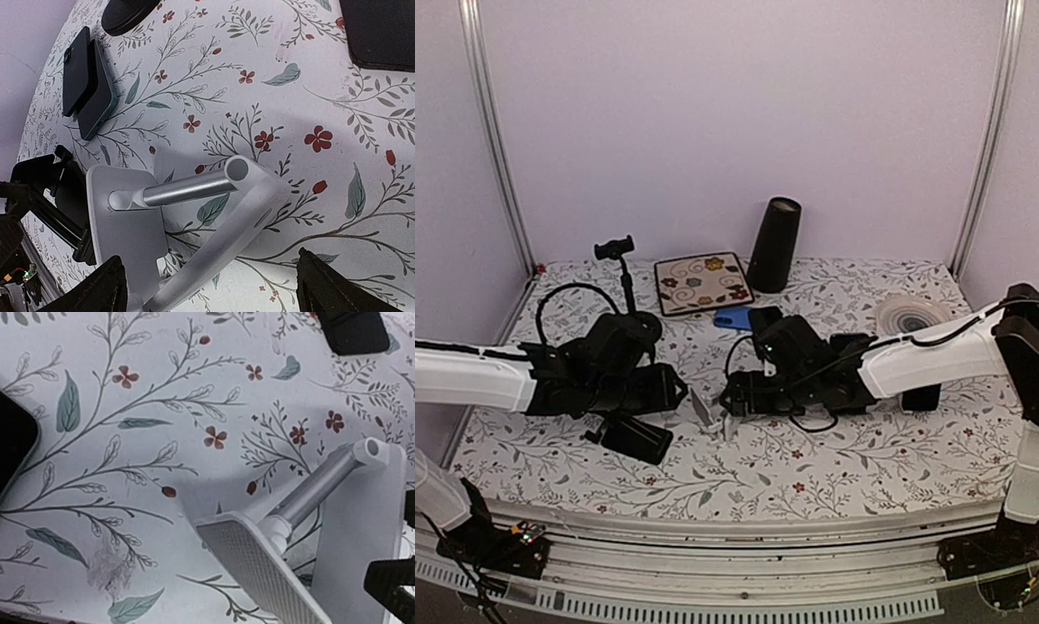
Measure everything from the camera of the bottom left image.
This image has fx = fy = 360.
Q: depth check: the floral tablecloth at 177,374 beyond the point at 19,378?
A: yes
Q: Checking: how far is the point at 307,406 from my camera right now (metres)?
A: 0.235 m
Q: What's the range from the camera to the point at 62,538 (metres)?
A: 0.168 m
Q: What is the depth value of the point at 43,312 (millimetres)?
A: 185 mm
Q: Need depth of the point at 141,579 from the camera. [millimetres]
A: 177 mm
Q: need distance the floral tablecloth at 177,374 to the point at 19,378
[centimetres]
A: 9.2 cm
